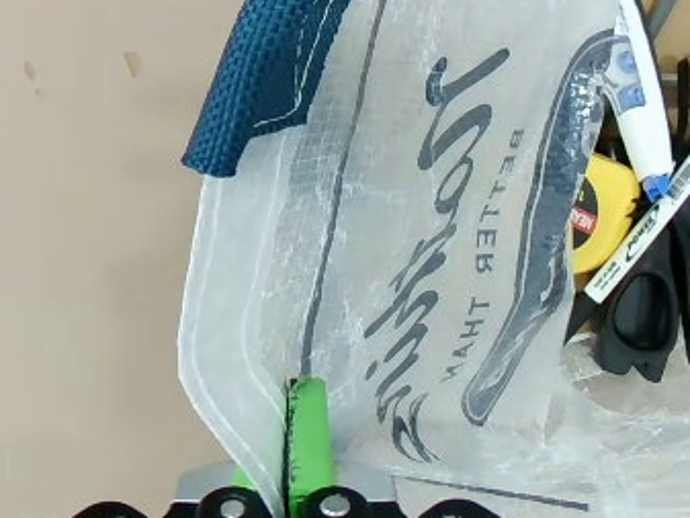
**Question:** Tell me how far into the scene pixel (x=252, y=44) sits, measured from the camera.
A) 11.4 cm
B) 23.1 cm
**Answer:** A

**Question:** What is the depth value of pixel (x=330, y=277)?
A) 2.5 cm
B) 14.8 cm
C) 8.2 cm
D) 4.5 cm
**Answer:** B

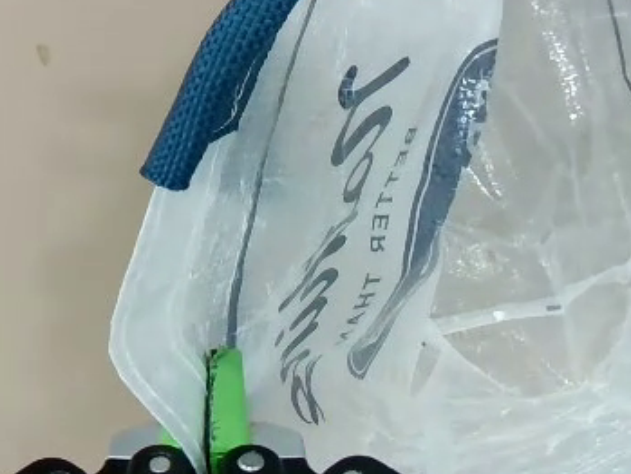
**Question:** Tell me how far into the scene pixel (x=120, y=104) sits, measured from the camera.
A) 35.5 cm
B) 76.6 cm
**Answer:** A

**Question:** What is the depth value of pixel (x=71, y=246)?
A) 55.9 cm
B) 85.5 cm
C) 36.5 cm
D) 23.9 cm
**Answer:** C

